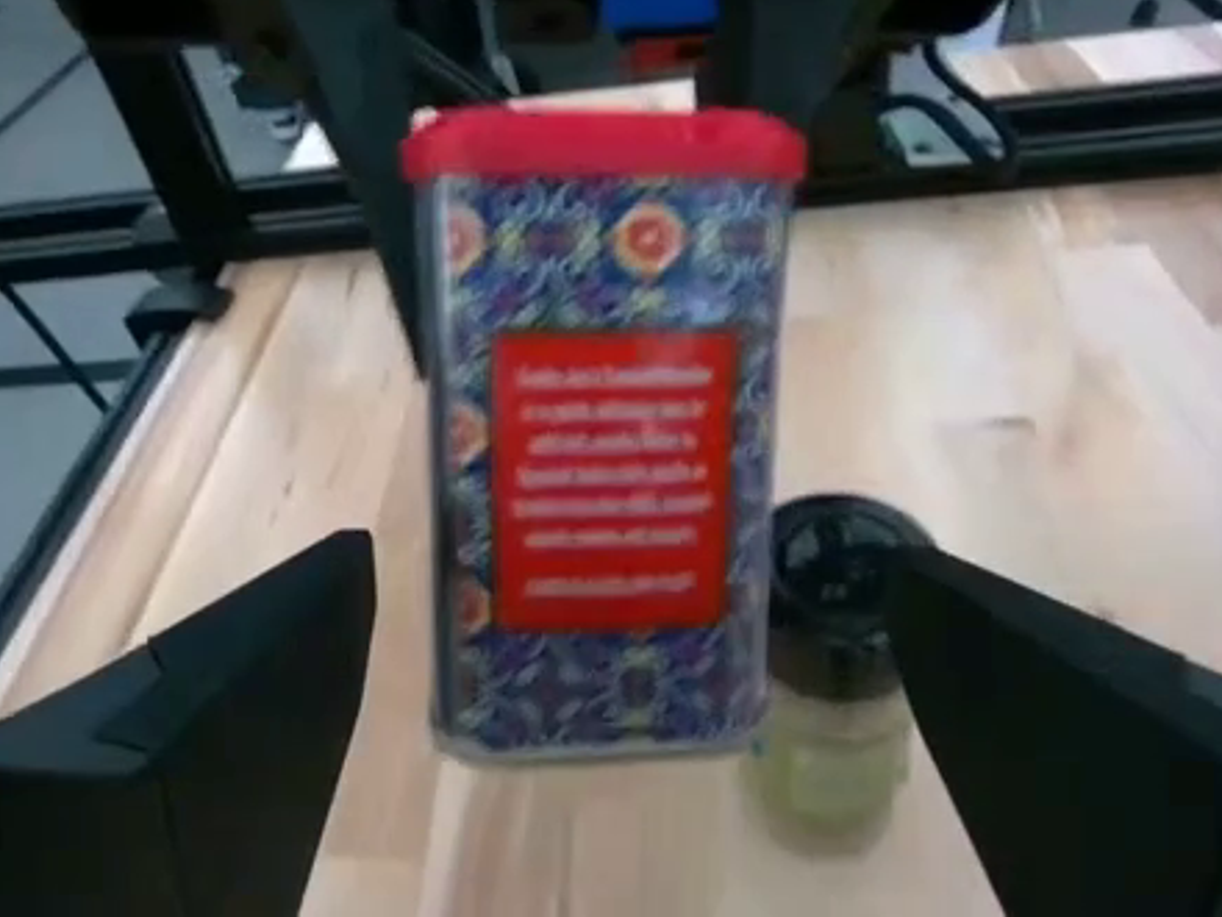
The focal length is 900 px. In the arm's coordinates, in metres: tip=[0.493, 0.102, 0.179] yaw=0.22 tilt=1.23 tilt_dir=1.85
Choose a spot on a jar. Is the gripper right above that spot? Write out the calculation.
Jar: at (829, 762)
Spot straight below the gripper: (636, 577)
Error right in the picture ~ 0.036 m
Error up in the picture ~ 0.039 m (measured parallel to the ground, though from here the point appears below the landing spot)
Picture right, in the arm's axes = (cos(yaw), sin(yaw)) = (cos(0.22), sin(0.22)) = (0.976, 0.218)
Picture up, in the arm's axes = (-sin(yaw), cos(yaw)) = (-0.218, 0.976)
Move = error right * picture right + error up * picture up = 0.036 * (0.976, 0.218) + 0.039 * (-0.218, 0.976) = (0.027, 0.046) m
New position = tip + move = (0.493, 0.102) + (0.027, 0.046) = (0.520, 0.148) m
Length of the move = sqrt(0.027**2 + 0.046**2) = 0.053 m
Lined up (within 0.02 m)? 0.053 >= 0.02, so no
